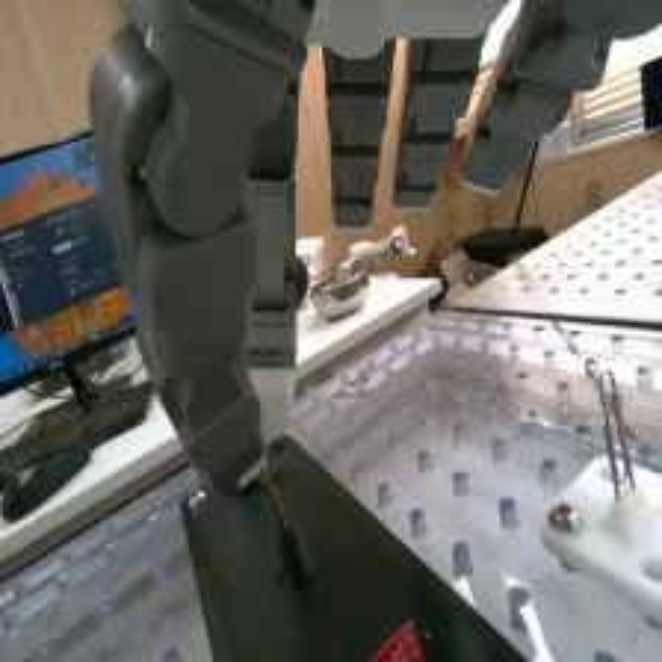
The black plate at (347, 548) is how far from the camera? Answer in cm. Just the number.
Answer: 15.2
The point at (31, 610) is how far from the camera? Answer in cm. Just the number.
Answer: 20.7
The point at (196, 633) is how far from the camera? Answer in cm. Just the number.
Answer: 15.6
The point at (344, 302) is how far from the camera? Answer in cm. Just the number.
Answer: 73.4
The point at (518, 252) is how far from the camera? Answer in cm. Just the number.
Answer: 230.6
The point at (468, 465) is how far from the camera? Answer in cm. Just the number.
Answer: 18.3
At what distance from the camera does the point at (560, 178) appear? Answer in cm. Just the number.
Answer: 249.6
